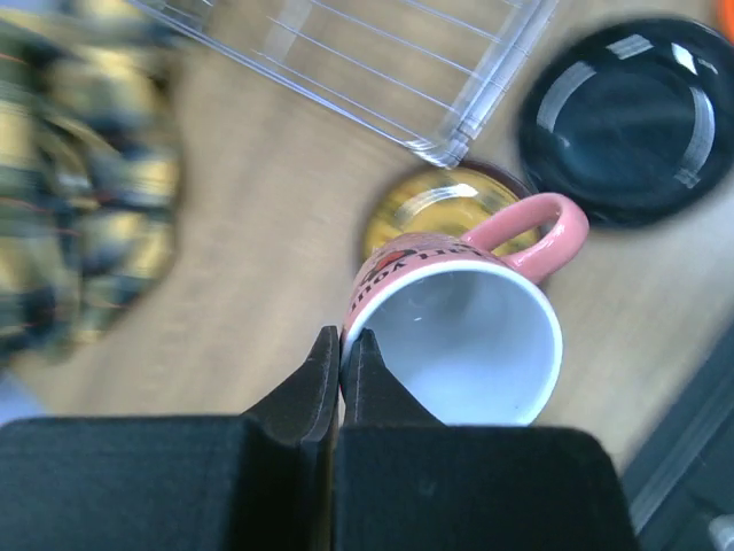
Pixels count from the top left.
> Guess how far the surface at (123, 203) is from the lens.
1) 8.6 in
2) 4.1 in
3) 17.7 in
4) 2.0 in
3
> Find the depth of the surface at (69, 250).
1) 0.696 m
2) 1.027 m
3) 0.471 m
3
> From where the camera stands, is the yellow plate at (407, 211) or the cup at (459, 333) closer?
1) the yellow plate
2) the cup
2
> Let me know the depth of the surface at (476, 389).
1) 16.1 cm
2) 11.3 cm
1
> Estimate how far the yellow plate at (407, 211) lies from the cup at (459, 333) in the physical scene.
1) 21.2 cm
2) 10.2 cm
1
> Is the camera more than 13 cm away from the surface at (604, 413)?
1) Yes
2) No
1
